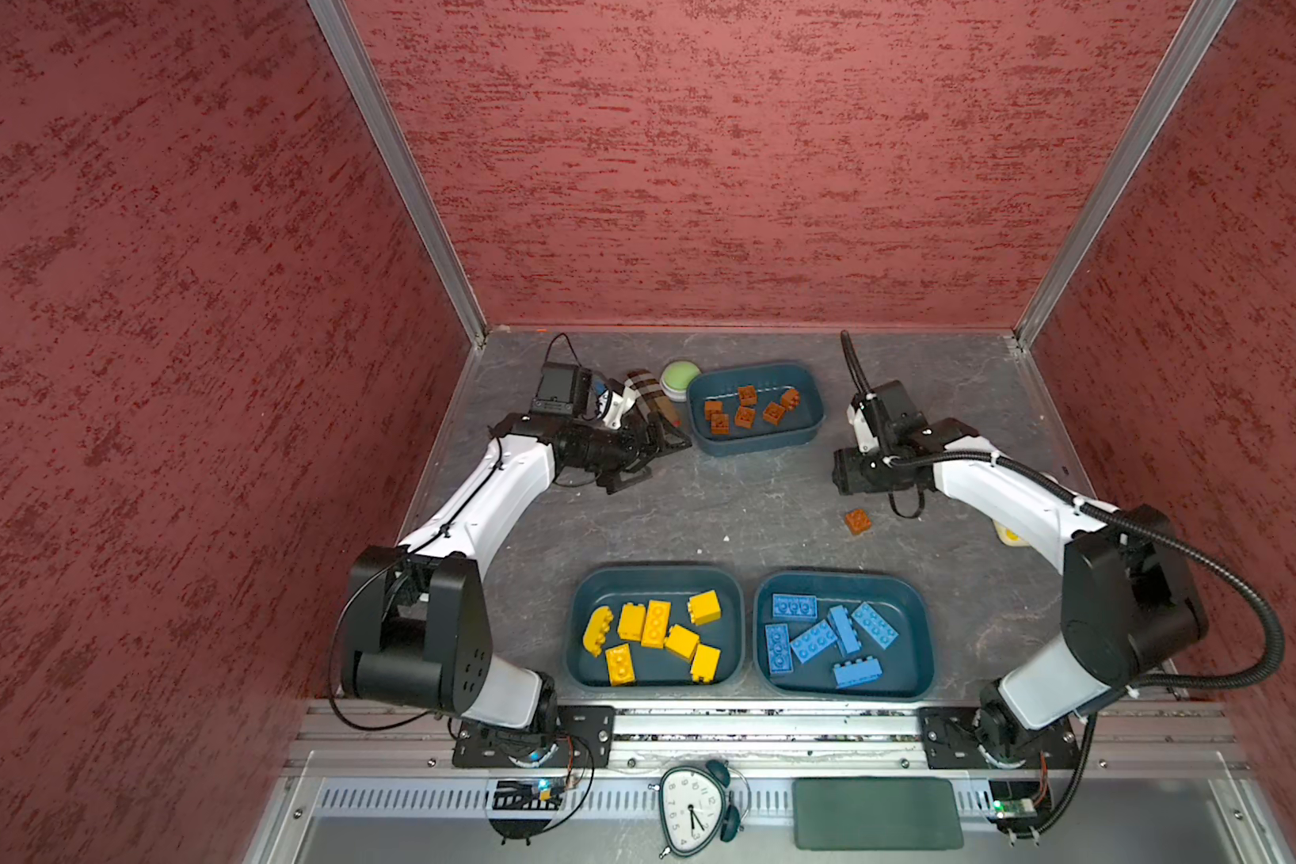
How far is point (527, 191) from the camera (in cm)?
102.5
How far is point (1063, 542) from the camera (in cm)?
49.7
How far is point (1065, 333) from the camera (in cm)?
116.7
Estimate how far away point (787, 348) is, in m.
1.232
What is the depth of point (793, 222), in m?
1.071
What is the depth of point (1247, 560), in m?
0.747
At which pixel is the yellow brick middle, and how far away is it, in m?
(681, 642), 0.809 m
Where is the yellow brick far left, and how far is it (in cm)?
(595, 632), 81.3 cm
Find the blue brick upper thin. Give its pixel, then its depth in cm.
(798, 605), 84.9 cm
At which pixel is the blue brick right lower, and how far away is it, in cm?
(867, 614), 85.3 cm
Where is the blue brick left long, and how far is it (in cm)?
(778, 636), 84.4 cm
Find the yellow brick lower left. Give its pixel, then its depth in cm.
(632, 620), 82.5 cm
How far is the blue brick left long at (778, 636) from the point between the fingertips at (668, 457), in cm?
30.8
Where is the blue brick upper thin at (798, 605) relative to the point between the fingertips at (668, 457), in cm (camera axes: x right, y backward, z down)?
19.2, 0.7, 21.8
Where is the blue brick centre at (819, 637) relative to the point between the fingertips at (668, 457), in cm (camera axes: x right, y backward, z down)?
21.9, 3.8, 25.3
